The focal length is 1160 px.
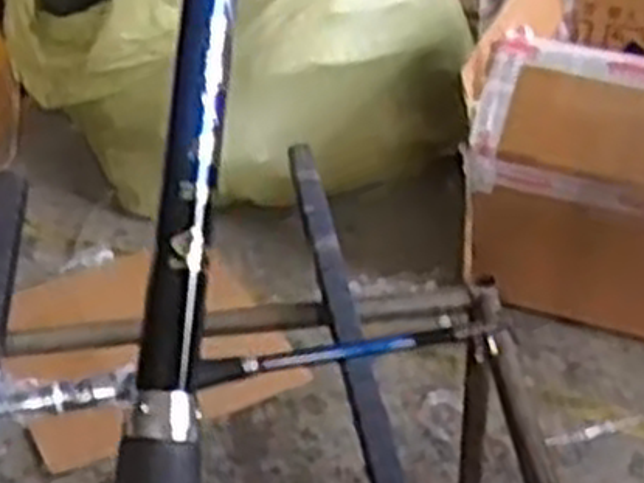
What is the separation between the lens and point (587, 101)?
1.512m

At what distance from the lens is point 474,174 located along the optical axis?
163.7 centimetres

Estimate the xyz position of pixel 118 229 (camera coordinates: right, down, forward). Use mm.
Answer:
(-350, -21, 1985)

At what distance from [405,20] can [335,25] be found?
0.377 feet

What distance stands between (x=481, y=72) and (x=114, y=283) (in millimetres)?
710

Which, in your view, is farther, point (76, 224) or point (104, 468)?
point (76, 224)

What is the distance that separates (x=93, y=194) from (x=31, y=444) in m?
0.667

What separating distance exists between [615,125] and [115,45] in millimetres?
794

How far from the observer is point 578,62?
1551mm

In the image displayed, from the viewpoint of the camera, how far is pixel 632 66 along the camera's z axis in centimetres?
153.9

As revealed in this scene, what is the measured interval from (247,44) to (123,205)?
35.6 centimetres

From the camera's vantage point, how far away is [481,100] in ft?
5.202

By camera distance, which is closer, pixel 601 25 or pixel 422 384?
pixel 422 384

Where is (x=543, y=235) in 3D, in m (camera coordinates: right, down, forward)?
(0.309, -0.008, 1.631)

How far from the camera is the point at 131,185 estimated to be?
1.967m

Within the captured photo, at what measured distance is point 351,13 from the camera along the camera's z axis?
189.5 cm

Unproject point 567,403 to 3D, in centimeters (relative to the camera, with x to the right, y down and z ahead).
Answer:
(33.3, 22.0, 157.5)

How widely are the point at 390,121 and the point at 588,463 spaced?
70.9 cm

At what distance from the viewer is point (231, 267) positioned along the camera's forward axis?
1931 mm

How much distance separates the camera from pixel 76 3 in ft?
6.367
